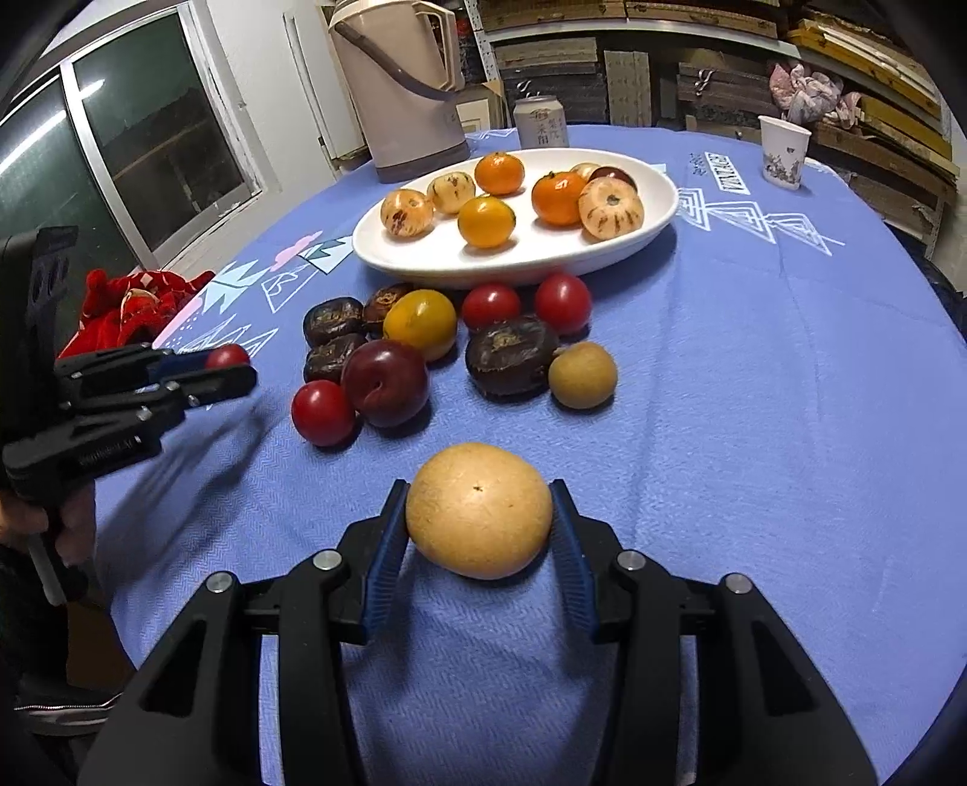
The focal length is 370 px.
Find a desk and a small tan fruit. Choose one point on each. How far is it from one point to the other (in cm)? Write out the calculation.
Desk: at (756, 424), depth ≈ 12.9 cm
Small tan fruit: at (582, 375), depth ≈ 14.5 cm
Offset across the image ≈ 8.3 cm
Depth offset = 14.5 - 12.9 = 1.6 cm
Straight-line distance = √(offset across the image² + depth offset²) = √(8.3² + 1.6²) = 8.5 cm
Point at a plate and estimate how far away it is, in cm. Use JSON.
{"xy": [605, 257], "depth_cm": 18.4}
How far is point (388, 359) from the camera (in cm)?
15.4
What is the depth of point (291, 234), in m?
0.449
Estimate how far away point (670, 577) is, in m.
0.068
